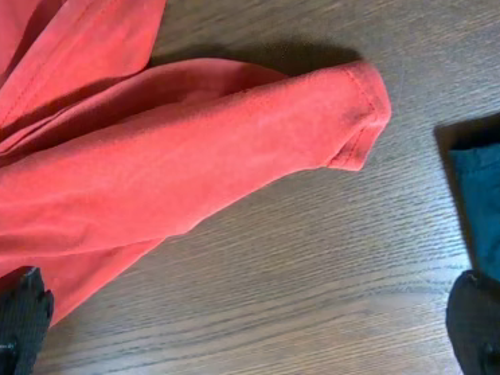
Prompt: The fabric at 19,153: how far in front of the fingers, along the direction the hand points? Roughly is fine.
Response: 13 cm.

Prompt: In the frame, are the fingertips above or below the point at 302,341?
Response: Above.

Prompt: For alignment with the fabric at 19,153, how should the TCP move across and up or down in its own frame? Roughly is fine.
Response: 12 cm to the left; 3 cm down.

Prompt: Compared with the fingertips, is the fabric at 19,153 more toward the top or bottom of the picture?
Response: Top.

